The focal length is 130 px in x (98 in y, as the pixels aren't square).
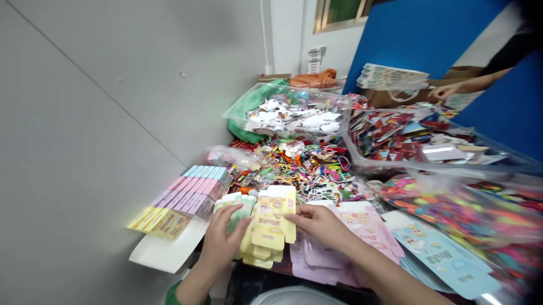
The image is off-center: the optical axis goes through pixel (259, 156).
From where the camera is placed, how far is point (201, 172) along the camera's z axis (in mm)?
457

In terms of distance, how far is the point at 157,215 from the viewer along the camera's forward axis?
1.098ft

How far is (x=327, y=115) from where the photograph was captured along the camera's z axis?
0.523 meters

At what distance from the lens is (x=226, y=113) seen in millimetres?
534

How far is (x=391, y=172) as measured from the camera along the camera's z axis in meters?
0.386

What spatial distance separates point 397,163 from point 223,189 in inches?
20.42

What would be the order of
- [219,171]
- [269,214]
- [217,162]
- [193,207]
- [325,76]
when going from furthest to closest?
[325,76], [217,162], [219,171], [193,207], [269,214]

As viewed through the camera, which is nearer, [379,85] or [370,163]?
[370,163]

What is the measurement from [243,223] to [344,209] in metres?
0.256

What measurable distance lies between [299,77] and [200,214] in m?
1.863

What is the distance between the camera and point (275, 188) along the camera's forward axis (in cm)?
30.4

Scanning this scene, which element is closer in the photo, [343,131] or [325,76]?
[343,131]

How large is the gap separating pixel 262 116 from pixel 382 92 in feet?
2.685

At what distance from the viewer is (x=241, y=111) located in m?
0.612

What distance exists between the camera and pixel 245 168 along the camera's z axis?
1.723 ft

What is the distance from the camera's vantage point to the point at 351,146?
410 millimetres

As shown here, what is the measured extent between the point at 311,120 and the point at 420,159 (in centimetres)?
34.3

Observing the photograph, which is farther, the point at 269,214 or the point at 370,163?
the point at 370,163

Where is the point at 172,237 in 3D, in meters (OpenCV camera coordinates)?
(-0.226, 0.281, 0.346)

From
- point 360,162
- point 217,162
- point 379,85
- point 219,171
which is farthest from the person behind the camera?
point 379,85

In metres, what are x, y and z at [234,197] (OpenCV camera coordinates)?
(-0.075, 0.168, 0.401)

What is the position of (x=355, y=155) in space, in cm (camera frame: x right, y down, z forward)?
(27.7, -0.4, 38.3)

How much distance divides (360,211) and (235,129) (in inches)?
25.10
